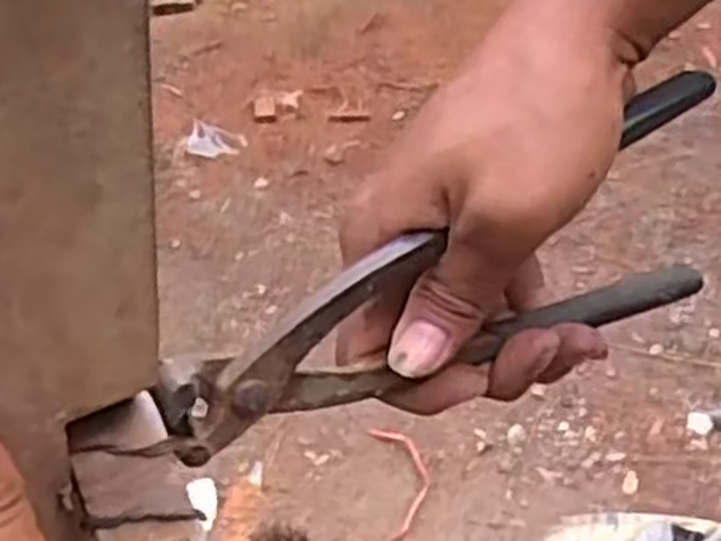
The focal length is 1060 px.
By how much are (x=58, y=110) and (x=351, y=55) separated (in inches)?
67.36

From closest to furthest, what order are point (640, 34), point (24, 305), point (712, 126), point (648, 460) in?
point (24, 305) → point (640, 34) → point (648, 460) → point (712, 126)

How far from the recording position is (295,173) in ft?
5.222

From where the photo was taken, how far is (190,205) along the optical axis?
152.6cm

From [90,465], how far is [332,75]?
5.225ft

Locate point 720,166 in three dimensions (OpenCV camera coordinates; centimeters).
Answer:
(50.0, -14.4, 151.0)

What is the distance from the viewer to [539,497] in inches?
41.86

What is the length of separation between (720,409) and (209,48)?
1162 mm

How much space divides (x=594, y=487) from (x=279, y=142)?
0.810 m

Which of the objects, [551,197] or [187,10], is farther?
[187,10]

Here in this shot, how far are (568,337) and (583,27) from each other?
0.336 ft

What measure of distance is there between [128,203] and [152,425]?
0.079 meters

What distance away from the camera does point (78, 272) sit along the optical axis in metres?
0.236

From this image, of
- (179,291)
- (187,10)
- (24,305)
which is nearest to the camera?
(24,305)

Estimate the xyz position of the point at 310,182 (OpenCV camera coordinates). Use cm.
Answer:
(-7.5, -13.0, 156.4)

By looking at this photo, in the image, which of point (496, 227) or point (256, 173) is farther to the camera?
point (256, 173)

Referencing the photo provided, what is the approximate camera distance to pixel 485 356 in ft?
1.192

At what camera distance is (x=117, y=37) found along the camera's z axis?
20.8 centimetres

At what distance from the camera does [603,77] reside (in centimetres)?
32.4

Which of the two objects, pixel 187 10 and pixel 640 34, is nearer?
pixel 640 34

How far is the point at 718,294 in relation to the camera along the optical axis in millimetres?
1265

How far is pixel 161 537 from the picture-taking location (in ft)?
0.915

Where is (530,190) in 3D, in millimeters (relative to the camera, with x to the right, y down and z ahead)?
(49, -23, 307)
